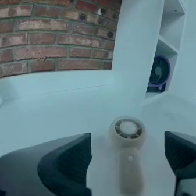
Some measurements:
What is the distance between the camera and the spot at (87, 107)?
Roughly 30.4 centimetres from the viewpoint.
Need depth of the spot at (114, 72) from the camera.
That's 43.8 centimetres.
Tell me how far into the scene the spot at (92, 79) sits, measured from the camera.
43.9 centimetres or so.
